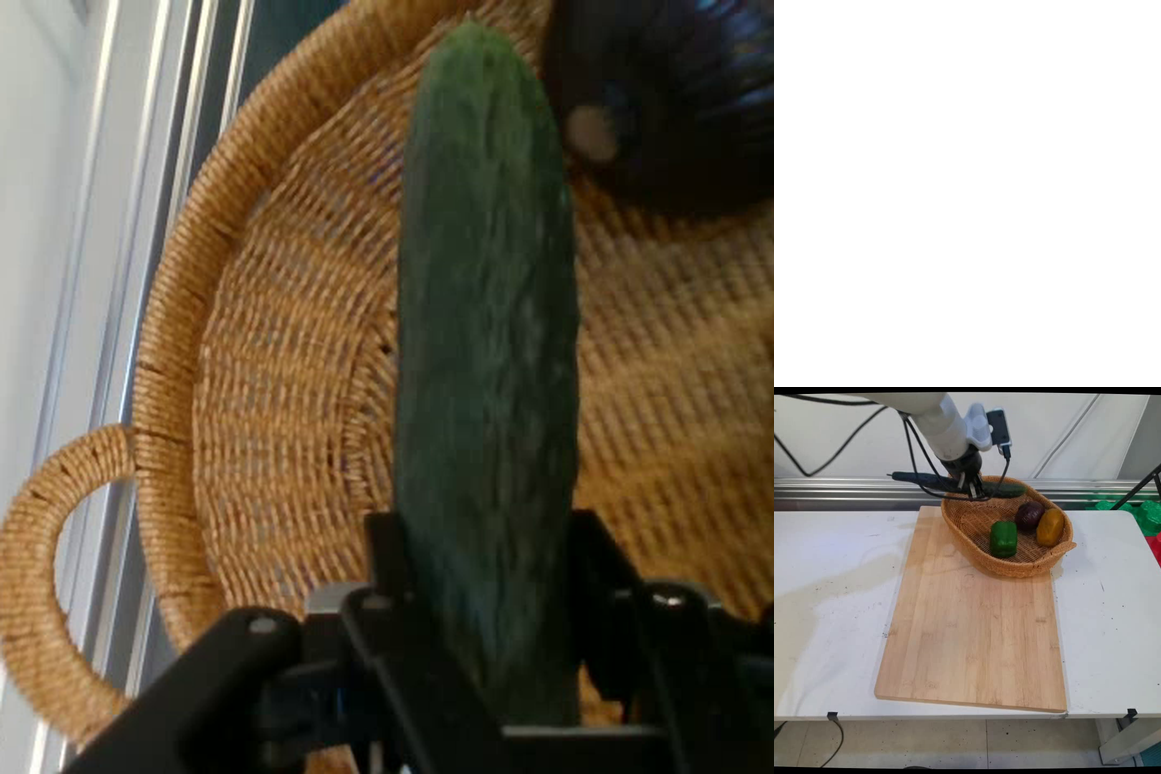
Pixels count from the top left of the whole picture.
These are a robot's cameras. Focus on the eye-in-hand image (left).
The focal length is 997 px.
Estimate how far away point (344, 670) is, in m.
0.133
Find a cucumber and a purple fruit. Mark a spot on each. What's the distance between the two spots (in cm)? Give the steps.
Cucumber: at (489, 366), depth ~ 16.0 cm
Purple fruit: at (695, 99), depth ~ 24.4 cm
Difference across the image ~ 9.4 cm
Depth difference = 24.4 - 16.0 = 8.4 cm
Straight-line distance = sqrt(difference across the image**2 + depth difference**2) = sqrt(9.4**2 + 8.4**2) = 12.6 cm
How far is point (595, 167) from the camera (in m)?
0.274
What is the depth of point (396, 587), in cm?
14.2
